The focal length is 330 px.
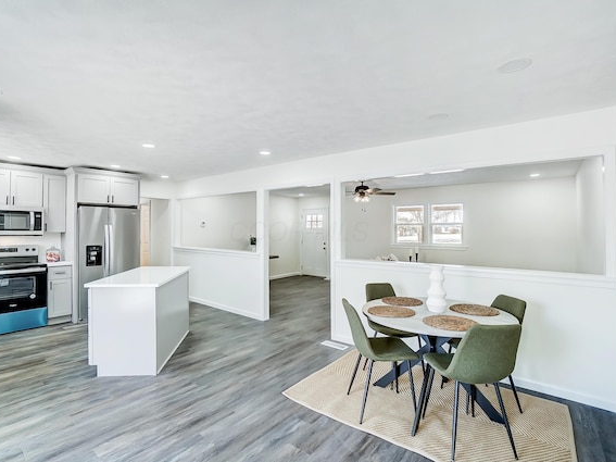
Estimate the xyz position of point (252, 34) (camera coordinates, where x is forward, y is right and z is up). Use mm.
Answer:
(1634, -280, 988)

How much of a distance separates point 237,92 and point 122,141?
6.53ft

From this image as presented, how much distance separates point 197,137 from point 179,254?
3859 mm

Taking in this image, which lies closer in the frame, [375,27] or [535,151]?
[375,27]

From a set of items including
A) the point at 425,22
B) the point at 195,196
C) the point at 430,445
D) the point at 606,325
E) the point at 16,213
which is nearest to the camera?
the point at 425,22

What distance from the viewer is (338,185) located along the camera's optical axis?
4.33 m

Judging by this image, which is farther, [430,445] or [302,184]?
[302,184]

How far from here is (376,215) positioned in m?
8.23

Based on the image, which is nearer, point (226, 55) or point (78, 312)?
point (226, 55)

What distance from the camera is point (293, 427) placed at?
2421 mm

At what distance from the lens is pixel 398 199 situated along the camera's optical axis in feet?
27.1

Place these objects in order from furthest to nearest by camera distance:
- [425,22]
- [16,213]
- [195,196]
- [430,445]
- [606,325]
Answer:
[195,196], [16,213], [606,325], [430,445], [425,22]

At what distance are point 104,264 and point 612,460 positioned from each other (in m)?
6.19

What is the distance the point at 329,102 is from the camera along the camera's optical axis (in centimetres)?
258

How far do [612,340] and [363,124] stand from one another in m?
2.75

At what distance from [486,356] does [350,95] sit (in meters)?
2.02

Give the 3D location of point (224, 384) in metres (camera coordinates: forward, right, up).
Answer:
(3.07, -0.80, -1.45)

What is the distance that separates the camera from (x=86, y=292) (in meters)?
5.12

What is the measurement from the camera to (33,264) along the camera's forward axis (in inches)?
183

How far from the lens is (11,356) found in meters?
3.66

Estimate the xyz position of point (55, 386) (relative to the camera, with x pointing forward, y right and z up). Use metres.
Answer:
(2.97, -2.35, -1.45)

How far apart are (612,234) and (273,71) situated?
2.91 m

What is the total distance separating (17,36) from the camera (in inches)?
63.0
